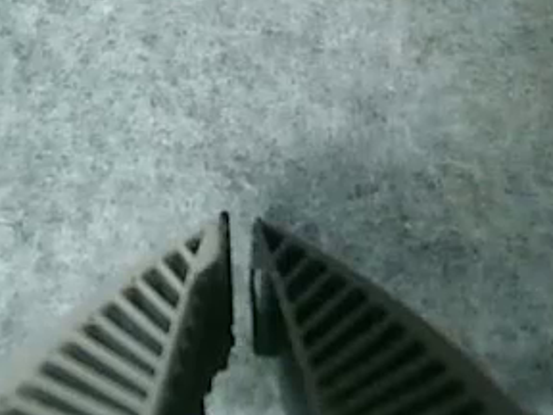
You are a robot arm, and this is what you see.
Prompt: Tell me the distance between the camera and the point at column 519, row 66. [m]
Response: Approx. 0.153 m.

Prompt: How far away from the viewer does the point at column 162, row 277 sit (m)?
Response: Approx. 0.118 m.

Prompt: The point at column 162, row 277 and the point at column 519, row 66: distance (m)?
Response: Approx. 0.077 m.

